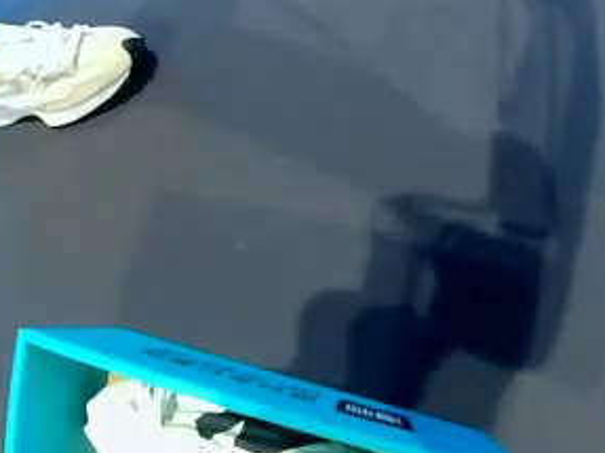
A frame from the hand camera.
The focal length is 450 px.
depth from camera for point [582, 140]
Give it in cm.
39.5
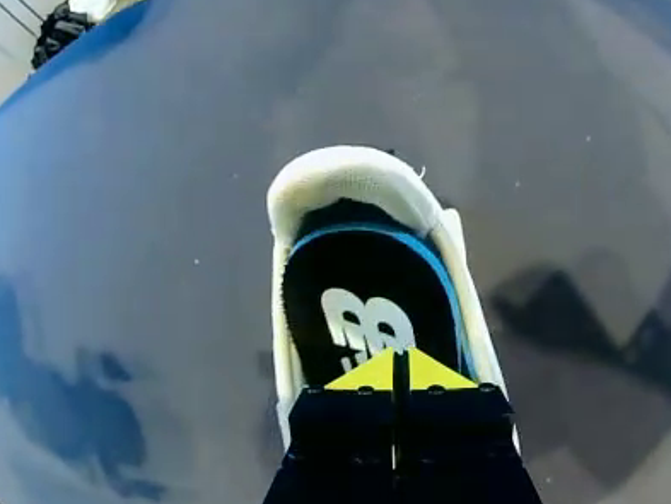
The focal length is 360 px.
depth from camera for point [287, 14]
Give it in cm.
24.1
